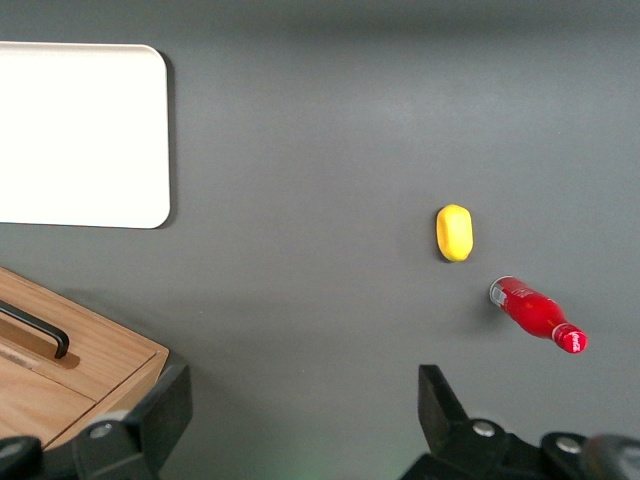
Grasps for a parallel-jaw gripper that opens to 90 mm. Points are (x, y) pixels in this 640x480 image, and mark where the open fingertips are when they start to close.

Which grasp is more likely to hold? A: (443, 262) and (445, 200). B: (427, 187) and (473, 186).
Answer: A

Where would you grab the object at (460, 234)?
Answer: [[428, 233], [474, 230]]

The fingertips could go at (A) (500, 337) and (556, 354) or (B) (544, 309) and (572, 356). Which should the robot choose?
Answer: B

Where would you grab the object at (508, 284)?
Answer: [[540, 346], [573, 311]]

